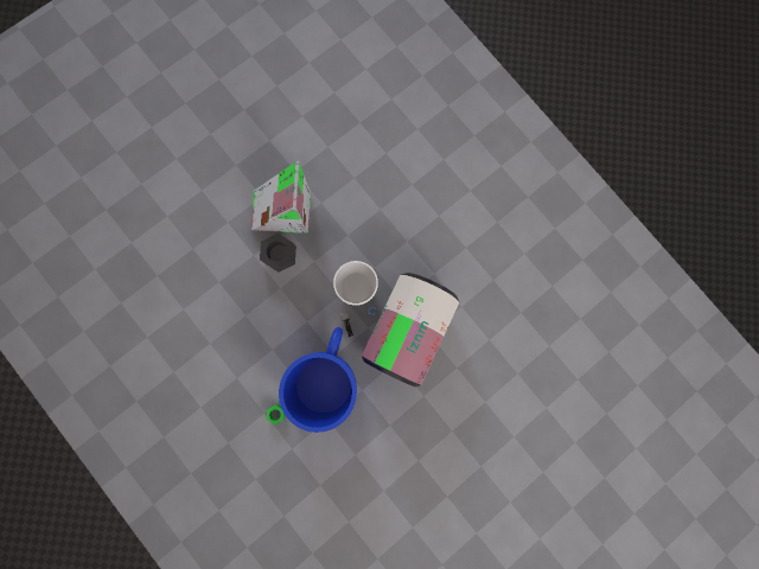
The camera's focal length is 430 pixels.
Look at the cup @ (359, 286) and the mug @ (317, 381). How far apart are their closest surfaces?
about 2.8 centimetres
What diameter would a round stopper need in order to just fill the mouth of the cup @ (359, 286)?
about 4.6 centimetres
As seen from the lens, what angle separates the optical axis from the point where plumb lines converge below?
about 7°
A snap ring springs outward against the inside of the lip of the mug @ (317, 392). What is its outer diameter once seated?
about 7.0 centimetres
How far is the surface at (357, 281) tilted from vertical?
about 89°
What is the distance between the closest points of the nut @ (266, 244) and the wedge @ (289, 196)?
about 0.6 centimetres
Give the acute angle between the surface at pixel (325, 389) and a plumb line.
about 90°
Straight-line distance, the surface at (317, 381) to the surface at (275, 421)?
about 6.4 centimetres
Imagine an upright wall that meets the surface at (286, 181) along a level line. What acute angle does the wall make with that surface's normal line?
about 55°
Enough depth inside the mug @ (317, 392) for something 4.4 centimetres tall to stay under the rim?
yes
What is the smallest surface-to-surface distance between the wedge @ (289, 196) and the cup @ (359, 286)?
about 6.6 centimetres
